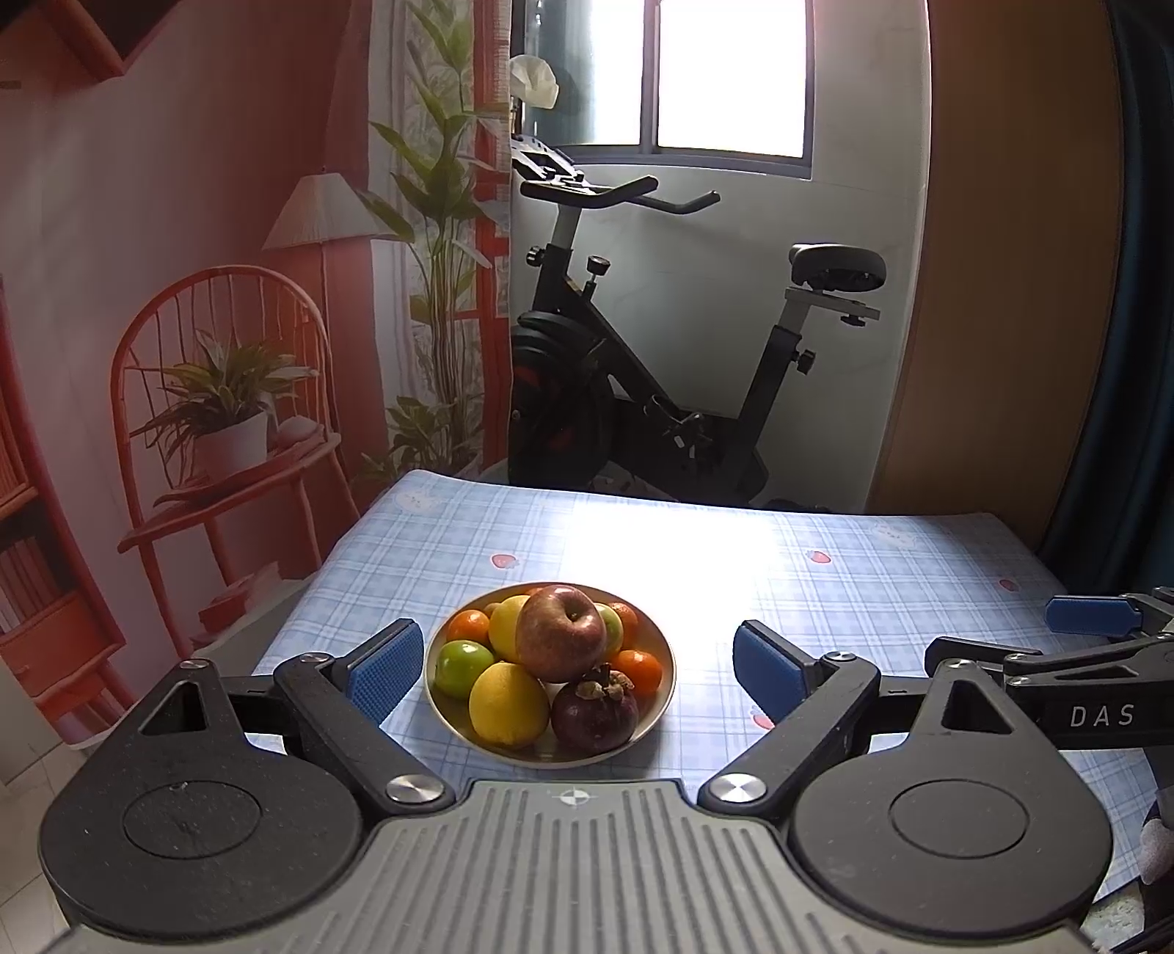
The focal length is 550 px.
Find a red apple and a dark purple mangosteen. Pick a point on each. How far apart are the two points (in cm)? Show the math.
Red apple: pixel (562, 631), depth ≈ 34.4 cm
Dark purple mangosteen: pixel (595, 715), depth ≈ 33.3 cm
Offset in the image plane ≈ 5.8 cm
Depth offset = 34.4 - 33.3 = 1.1 cm
Straight-line distance = √(offset in the image plane² + depth offset²) = √(5.8² + 1.1²) = 5.9 cm
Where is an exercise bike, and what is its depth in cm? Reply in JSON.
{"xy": [626, 367], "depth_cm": 125.6}
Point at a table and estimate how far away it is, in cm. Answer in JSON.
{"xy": [881, 572], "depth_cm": 55.0}
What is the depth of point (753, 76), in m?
1.15
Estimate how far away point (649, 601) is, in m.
0.51
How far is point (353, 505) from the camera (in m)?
1.01
